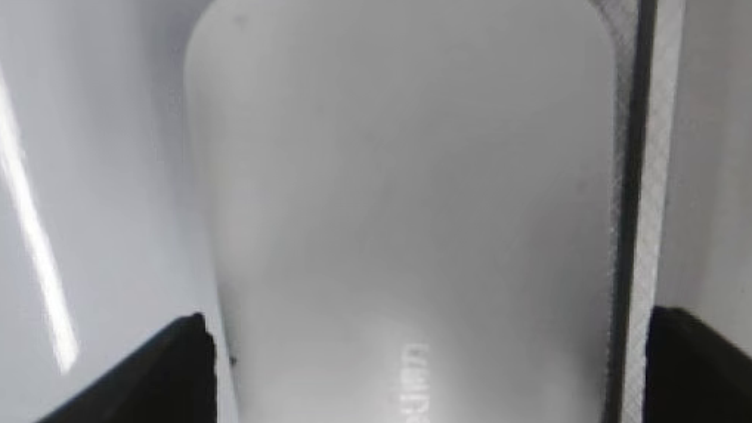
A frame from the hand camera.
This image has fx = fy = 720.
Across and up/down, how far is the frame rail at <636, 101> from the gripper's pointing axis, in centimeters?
3.8 cm right and 3.6 cm up

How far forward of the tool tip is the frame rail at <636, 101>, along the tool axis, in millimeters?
26 mm

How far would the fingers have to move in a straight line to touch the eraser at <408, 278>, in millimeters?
16 mm

